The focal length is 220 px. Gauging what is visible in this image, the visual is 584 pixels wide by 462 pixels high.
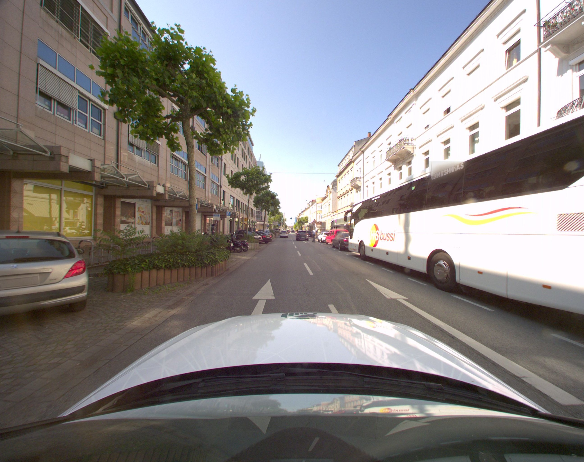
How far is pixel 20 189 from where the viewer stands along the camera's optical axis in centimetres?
938

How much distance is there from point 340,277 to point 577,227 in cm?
508

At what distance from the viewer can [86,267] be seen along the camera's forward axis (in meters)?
4.07

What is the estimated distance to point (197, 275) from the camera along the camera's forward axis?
22.9 feet

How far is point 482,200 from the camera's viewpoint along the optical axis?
185 inches

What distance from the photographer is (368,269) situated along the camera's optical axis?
873 cm

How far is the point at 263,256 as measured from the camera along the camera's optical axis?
13.1 m

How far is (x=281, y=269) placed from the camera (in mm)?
8829

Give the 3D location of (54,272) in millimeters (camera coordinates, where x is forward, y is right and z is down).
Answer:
(3648, -4030, 708)

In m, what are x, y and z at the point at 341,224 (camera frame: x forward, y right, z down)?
(44.29, 9.15, -0.98)

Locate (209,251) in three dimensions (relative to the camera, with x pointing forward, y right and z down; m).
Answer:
(7.40, -2.94, 0.74)

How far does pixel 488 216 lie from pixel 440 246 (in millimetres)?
1547

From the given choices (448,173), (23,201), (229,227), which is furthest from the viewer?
(229,227)

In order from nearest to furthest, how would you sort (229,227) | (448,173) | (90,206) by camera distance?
(448,173) < (90,206) < (229,227)

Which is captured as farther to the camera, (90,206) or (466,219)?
(90,206)

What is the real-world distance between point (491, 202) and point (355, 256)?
31.4 ft

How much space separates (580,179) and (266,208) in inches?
1094

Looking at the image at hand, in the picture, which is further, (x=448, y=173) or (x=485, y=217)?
(x=448, y=173)

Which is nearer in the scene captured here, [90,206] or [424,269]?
[424,269]

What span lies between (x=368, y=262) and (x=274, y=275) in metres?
5.45

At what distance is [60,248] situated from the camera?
379 centimetres

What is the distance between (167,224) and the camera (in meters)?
21.5

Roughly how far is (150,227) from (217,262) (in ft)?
47.9
